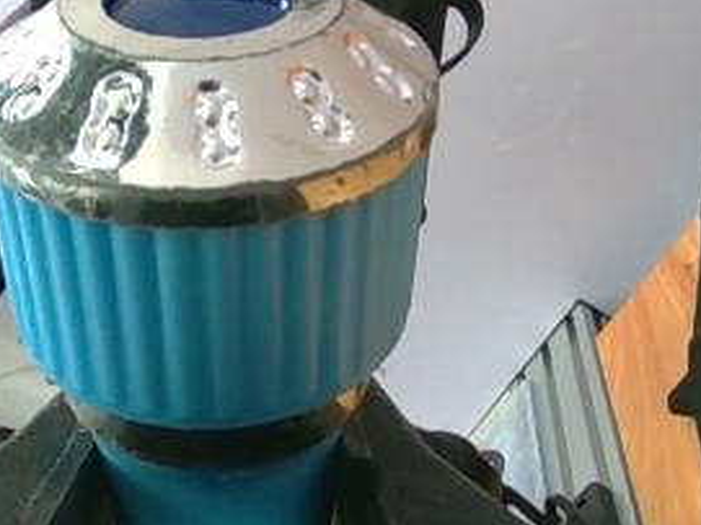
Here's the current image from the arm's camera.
Prompt: What is the depth value of the knob at (205, 244)? Tell me briefly.
Response: About 7.9 cm.

Prompt: Between the surface at (660, 171) and the surface at (89, 153), which is at greater depth? Tell me briefly.
Response: The surface at (660, 171) is deeper.

Prompt: How far off is the surface at (384, 309) from whoever took this picture? Tell me briefly.
Response: About 9.3 cm.

Prompt: Measure the knob at (205, 244) to the surface at (384, 309), straight line. Tell me briefly.
Response: It's about 2.0 cm.

Prompt: Say the depth of the surface at (306, 200). Tell me briefly.
Response: Maybe 7.9 cm.

Prompt: does the camera sit more than 5.3 cm from the surface at (386, 130)
Response: Yes

Prompt: How far away from the viewer does the surface at (288, 487) sit? Tell me briefly.
Response: I'd estimate 10.3 cm.

